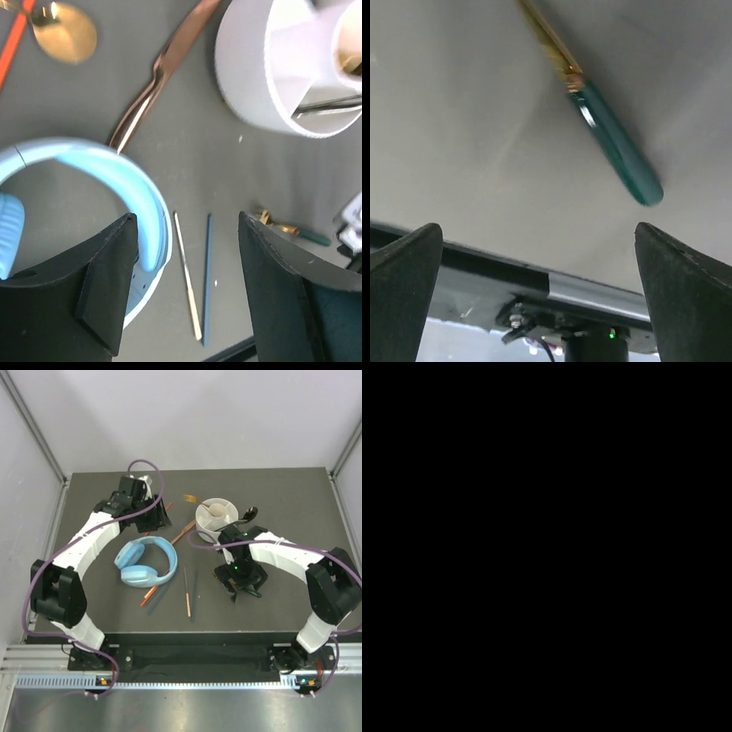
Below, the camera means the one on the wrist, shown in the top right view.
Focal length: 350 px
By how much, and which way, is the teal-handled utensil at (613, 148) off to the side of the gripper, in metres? right 0.033 m
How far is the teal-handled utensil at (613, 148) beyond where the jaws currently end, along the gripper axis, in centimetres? 2.7 cm
